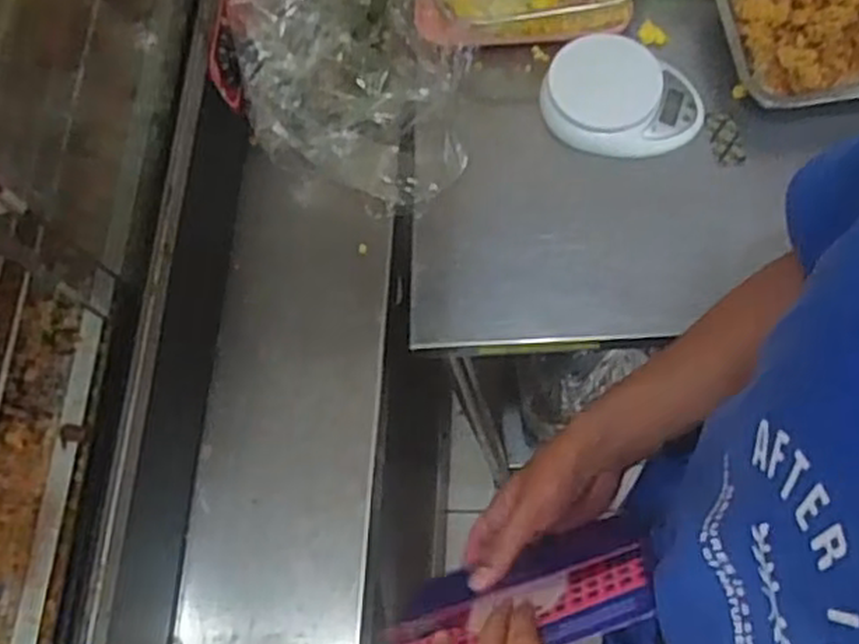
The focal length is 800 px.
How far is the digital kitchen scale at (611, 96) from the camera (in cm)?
77.3
